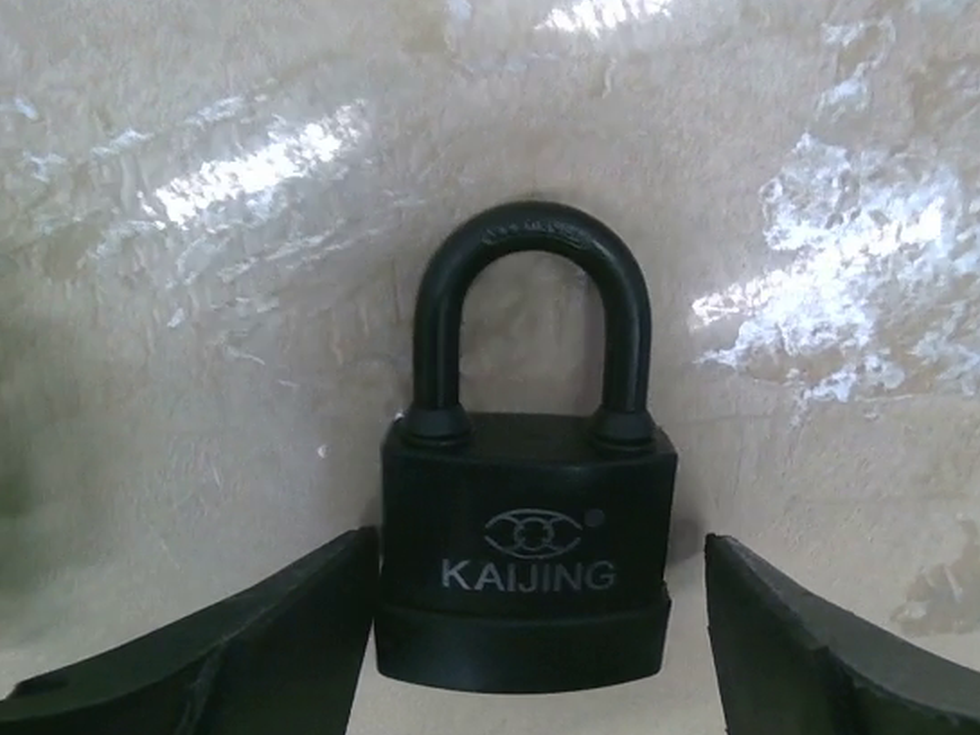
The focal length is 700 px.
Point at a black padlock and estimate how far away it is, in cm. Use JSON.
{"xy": [527, 520], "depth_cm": 12.2}
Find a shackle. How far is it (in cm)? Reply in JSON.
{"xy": [524, 225], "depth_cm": 11.4}
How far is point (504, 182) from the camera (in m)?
0.123
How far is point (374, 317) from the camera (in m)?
0.131
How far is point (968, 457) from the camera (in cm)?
15.4
